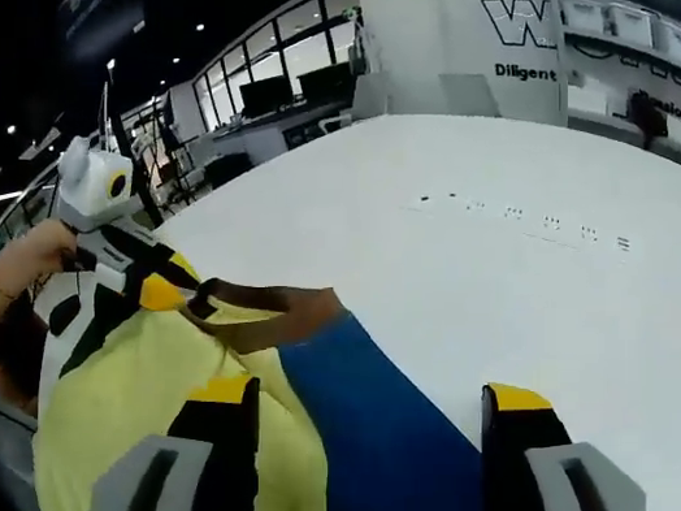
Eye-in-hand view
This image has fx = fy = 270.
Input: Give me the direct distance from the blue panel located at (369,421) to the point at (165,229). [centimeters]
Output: That's roughly 52.5 cm.
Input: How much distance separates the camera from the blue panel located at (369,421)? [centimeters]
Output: The blue panel located at (369,421) sits about 11.1 cm away.
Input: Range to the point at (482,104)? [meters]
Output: The point at (482,104) sits about 1.441 m away.
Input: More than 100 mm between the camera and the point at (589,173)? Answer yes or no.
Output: Yes
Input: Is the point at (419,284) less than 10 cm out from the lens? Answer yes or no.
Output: No
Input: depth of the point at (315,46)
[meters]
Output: I'd estimate 2.913 m.
